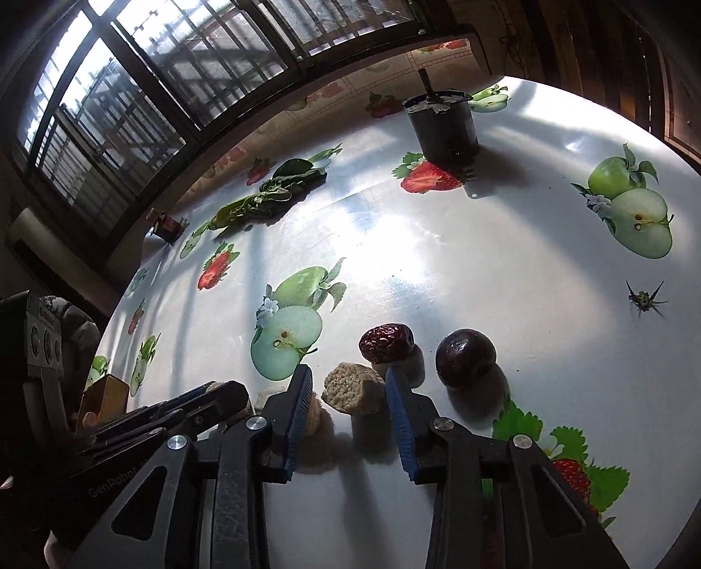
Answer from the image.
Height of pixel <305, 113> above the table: 5 centimetres.
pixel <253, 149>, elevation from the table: 4 centimetres.
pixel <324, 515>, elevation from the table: 0 centimetres.
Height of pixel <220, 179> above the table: 3 centimetres.
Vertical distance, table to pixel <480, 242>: 0 centimetres.
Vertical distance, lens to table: 12 centimetres.
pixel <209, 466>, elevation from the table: 7 centimetres.
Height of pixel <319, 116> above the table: 4 centimetres.
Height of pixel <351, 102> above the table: 3 centimetres.
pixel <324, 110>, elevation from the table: 4 centimetres.
